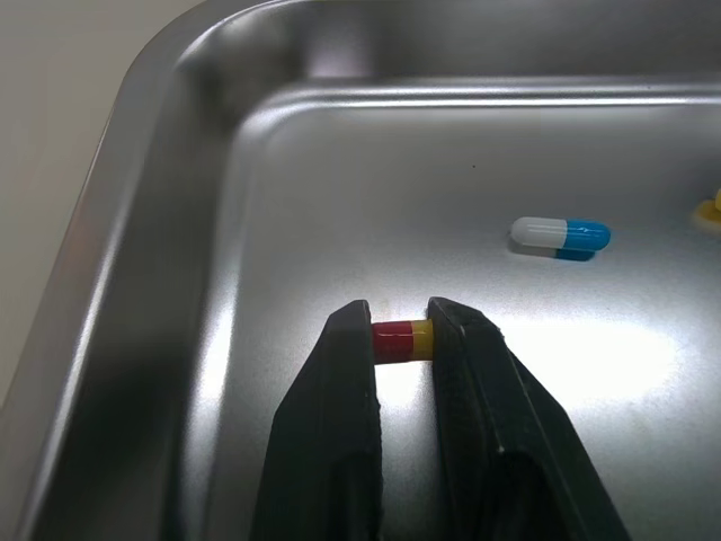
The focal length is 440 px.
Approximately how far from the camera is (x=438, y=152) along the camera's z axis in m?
0.131

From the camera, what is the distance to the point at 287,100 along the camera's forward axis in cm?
13.3

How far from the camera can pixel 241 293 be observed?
0.111m

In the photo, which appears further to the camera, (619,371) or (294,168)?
(294,168)

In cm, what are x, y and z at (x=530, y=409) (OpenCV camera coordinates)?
(2.3, 2.0, 6.3)

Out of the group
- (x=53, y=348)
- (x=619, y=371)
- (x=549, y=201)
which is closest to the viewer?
(x=53, y=348)

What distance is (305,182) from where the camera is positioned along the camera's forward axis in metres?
0.128

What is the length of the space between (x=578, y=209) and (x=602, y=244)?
0.77 inches

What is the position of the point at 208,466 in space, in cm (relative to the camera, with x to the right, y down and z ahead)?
(-3.3, 4.1, 9.1)

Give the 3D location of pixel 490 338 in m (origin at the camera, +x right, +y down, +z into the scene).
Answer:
(0.021, 0.012, 0.075)

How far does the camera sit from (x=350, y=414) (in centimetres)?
6.1

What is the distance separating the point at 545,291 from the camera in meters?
0.108

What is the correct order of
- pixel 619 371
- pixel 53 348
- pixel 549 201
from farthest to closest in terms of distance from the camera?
1. pixel 549 201
2. pixel 619 371
3. pixel 53 348

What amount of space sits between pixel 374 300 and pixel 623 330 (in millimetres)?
59

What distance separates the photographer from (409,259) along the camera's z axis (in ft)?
0.378

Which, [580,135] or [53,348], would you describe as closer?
[53,348]

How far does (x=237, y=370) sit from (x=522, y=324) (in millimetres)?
67

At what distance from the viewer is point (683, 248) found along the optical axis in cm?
11.2

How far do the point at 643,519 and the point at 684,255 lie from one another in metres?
0.064

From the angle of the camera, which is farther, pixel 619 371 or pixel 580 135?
pixel 580 135

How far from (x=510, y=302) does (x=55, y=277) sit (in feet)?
0.323

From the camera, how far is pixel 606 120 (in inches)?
5.23

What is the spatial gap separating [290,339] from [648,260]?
9.1 cm
